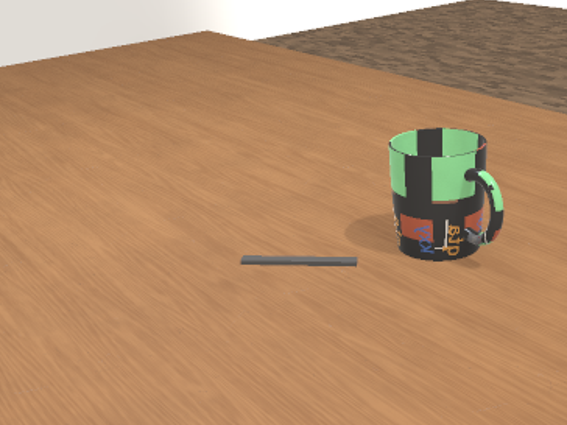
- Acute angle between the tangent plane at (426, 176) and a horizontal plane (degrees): 89 degrees
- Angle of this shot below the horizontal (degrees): 22 degrees
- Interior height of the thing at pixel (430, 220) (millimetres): 78 millimeters
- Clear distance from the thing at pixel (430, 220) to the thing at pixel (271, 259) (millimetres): 37 millimeters
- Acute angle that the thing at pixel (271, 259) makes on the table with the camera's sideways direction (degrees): 12 degrees
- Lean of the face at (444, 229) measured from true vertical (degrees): 4 degrees
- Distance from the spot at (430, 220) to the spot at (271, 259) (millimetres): 129 millimeters
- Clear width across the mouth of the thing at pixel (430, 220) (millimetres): 72 millimeters
